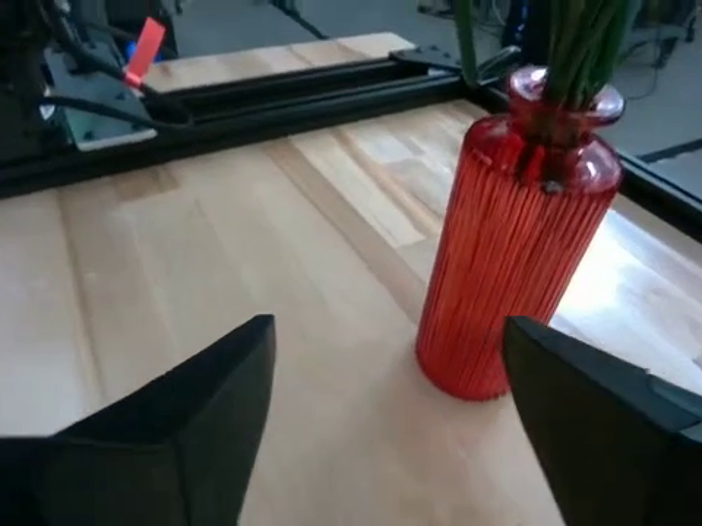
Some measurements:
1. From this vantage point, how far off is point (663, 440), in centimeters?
~6 cm
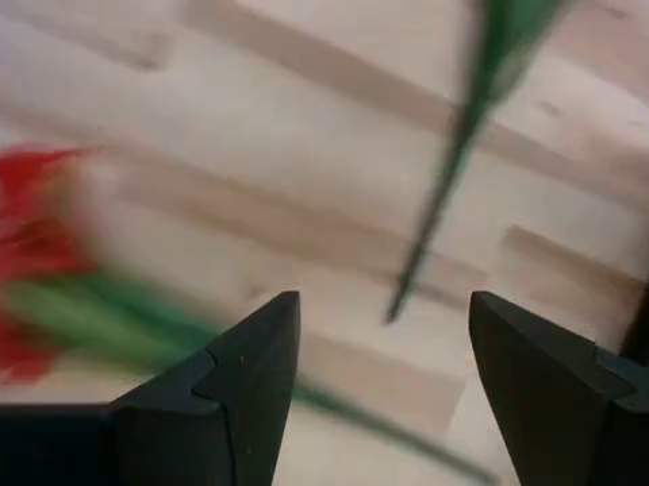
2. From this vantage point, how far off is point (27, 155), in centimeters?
~20 cm
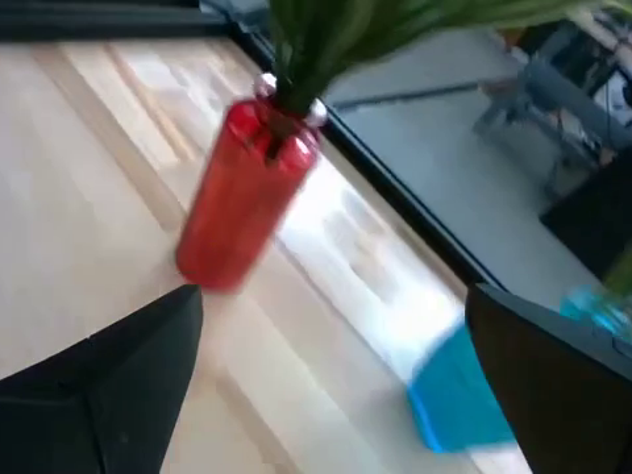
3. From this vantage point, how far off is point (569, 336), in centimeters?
~8 cm
